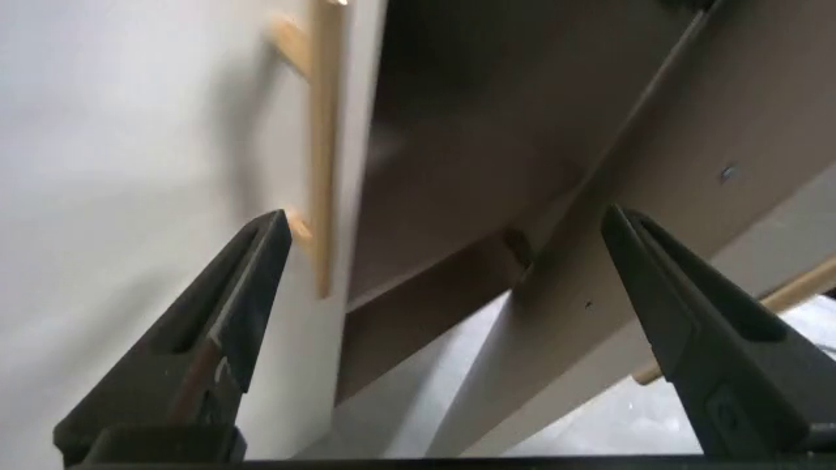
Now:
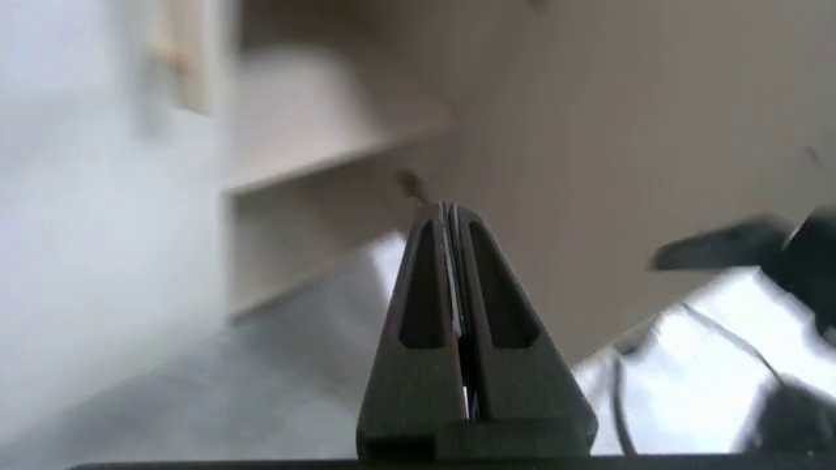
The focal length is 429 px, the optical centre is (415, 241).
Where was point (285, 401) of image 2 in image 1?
out of view
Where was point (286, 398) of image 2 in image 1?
out of view
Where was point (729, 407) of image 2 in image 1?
out of view
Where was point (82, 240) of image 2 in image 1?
hidden
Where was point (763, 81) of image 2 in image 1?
out of view
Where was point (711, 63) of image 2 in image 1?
out of view
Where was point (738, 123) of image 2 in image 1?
out of view
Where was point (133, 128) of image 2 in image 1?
hidden
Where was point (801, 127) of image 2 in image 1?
out of view
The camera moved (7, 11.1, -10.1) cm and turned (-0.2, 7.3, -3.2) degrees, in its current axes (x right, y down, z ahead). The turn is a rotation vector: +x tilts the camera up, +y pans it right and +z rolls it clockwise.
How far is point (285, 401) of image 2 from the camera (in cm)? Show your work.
In image 1: out of view, so can't triangulate
Depth ≈ 72.3 cm
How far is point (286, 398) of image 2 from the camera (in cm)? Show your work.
In image 1: out of view, so can't triangulate
Depth ≈ 72.4 cm
